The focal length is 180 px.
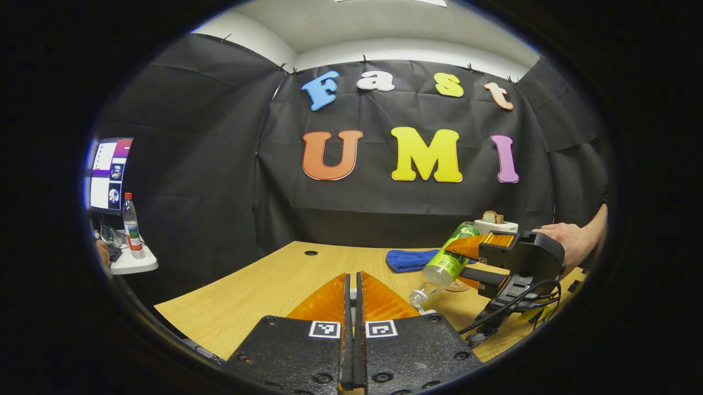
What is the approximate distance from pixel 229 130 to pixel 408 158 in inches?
36.42

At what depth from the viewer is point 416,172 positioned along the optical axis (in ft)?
2.433

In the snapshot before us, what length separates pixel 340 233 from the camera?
2.572 ft

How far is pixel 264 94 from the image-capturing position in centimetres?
85.4

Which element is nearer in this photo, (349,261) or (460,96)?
(349,261)

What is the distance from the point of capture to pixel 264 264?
0.481 meters

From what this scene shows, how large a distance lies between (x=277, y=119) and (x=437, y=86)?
100.7 cm

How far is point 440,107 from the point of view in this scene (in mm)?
736

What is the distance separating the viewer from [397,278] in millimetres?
437

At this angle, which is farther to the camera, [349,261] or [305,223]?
[305,223]

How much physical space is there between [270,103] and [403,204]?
109.2 centimetres

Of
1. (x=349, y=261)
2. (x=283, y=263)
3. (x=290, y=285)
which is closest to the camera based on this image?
(x=290, y=285)

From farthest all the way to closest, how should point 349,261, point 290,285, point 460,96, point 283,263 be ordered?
1. point 460,96
2. point 349,261
3. point 283,263
4. point 290,285

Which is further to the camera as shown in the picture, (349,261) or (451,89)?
(451,89)

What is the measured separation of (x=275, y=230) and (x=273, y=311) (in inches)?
25.89

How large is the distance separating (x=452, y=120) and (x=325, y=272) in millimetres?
975

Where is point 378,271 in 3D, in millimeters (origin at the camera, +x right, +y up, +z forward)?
(83, -245, 494)

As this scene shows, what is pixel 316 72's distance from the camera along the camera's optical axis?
894mm

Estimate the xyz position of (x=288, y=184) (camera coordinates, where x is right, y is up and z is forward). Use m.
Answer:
(-0.320, 0.097, 0.845)

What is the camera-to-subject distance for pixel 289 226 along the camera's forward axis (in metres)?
0.852

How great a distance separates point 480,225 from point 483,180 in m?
0.257

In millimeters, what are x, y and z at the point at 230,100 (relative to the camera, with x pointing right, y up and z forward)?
(-671, 643, 642)

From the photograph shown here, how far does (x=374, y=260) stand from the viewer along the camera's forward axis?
589 mm
